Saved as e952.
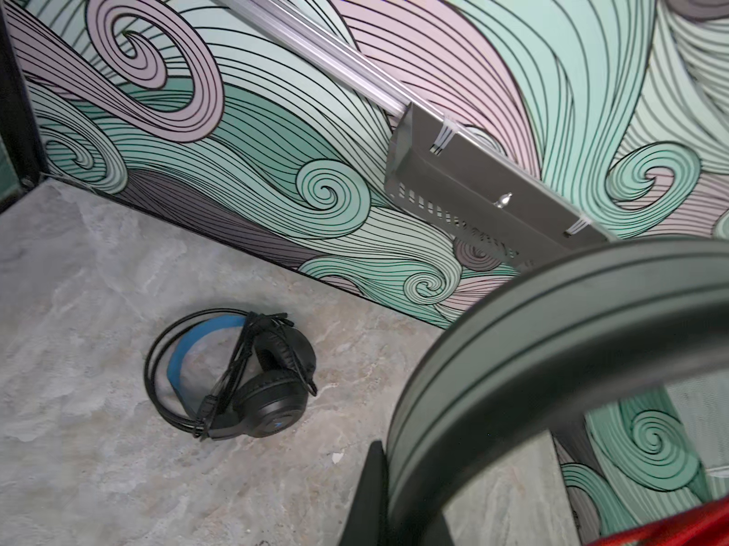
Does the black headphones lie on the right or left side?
left
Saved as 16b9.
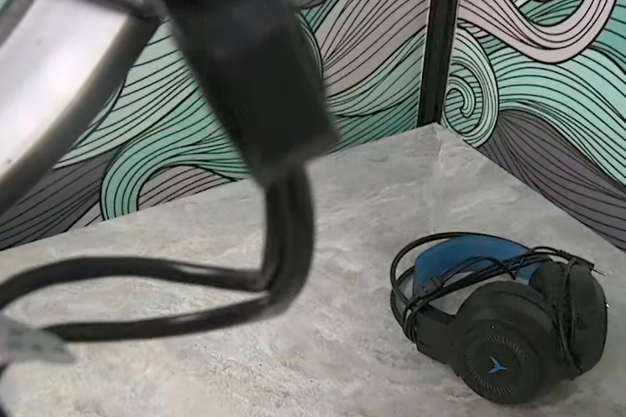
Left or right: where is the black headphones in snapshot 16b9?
right
